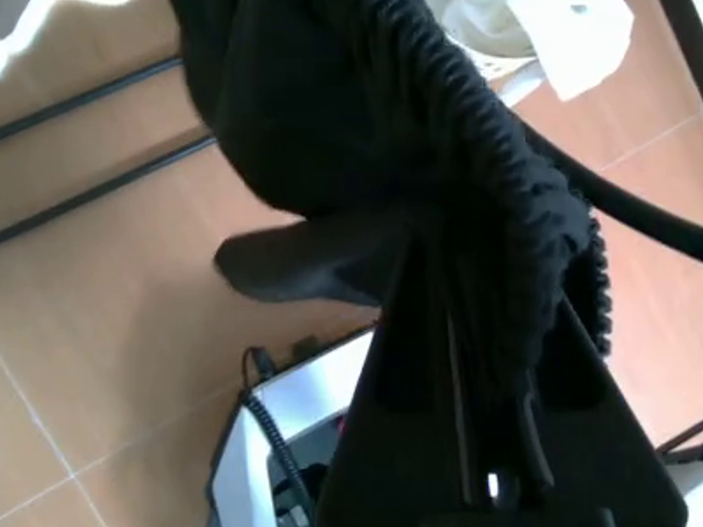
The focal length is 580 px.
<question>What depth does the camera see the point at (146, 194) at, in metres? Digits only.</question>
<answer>1.160</answer>
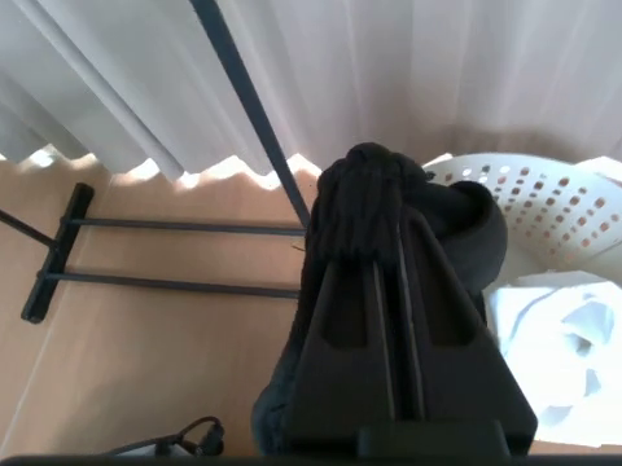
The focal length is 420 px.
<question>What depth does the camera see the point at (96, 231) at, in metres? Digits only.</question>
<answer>1.263</answer>
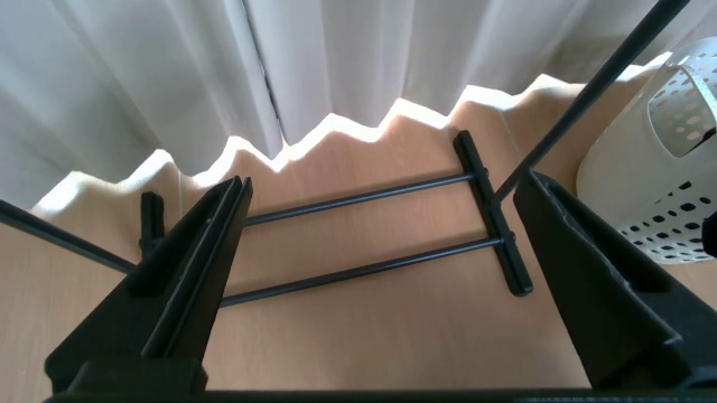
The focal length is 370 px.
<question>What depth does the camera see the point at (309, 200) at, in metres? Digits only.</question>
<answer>0.874</answer>
